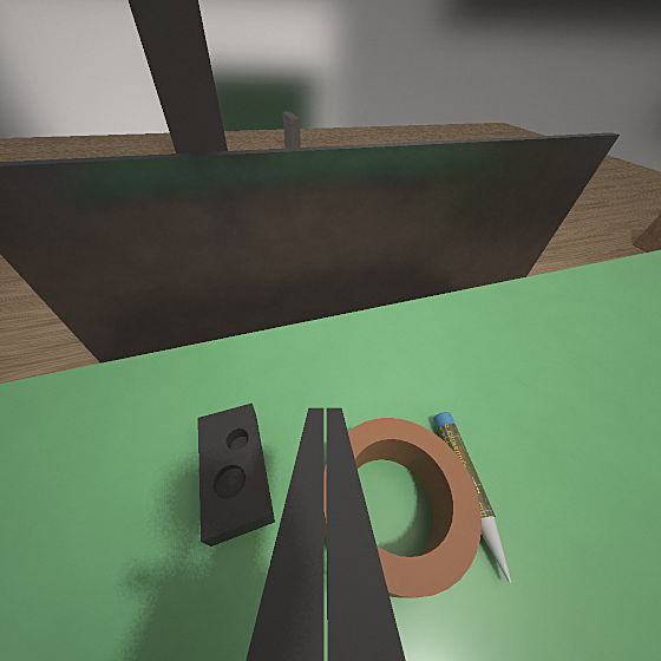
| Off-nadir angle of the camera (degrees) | 43 |
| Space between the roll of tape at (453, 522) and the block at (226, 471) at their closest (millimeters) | 38 |
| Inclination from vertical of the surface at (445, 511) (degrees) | 0 |
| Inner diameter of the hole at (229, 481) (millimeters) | 25 |
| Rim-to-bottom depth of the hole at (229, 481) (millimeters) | 10 |
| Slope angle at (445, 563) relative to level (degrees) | 0 |
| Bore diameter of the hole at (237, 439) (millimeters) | 19 |
